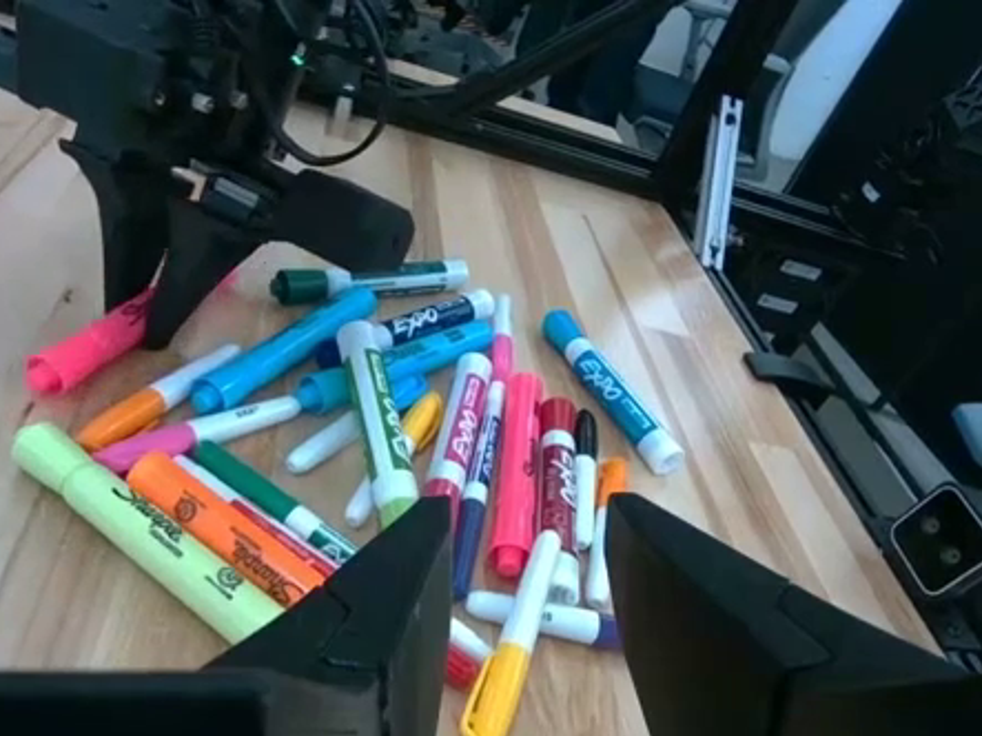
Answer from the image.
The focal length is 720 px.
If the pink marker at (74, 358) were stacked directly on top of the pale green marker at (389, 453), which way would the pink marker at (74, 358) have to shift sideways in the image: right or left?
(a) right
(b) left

a

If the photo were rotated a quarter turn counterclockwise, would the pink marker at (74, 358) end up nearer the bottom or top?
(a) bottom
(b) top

a

